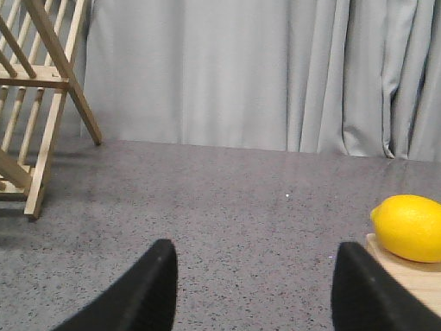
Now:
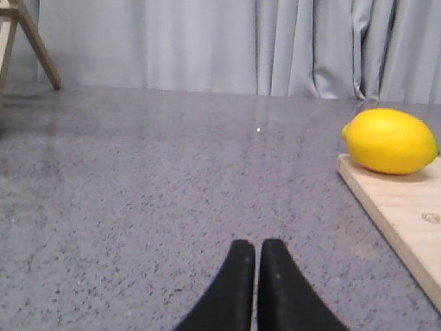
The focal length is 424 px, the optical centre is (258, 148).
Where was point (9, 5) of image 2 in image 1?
[61, 79]
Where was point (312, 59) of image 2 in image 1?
[342, 117]
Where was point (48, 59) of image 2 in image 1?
[92, 120]
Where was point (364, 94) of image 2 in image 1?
[393, 153]
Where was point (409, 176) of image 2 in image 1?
[436, 265]
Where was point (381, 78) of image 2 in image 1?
[410, 137]
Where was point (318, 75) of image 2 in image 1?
[346, 133]
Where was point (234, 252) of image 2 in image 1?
on the gripper
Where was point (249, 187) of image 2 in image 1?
[278, 268]
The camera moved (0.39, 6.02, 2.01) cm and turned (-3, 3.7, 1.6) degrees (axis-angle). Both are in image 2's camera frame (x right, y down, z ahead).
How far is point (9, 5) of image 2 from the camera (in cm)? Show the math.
In image 1: (61, 79)
Lens distortion: small
Without the rotation = (61, 79) rotated by (3, -3.7, -1.6) degrees = (22, 59)
Disparity in y = 59 - 5 = 54 px
Pixels from centre = 59 - 148 = -89 px
Depth = (focal length * move down - pixels from centre * move ahead) / disparity = (424 * 6.02 - (-89) * 2.01) / 54 = (2552.48 - (-178.89)) / 54 = 2731.37 / 54 = 50.6 cm
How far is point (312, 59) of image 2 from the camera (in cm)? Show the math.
In image 1: (342, 117)
Lens distortion: small
Without the rotation = (342, 117) rotated by (3, -3.7, -1.6) degrees = (313, 93)
Disparity in y = 93 - 59 = 34 px
Pixels from centre = 93 - 148 = -55 px
Depth = (focal length * move down - pixels from centre * move ahead) / disparity = (424 * 6.02 - (-55) * 2.01) / 34 = (2552.48 - (-110.55)) / 34 = 2663.03 / 34 = 78.3 cm
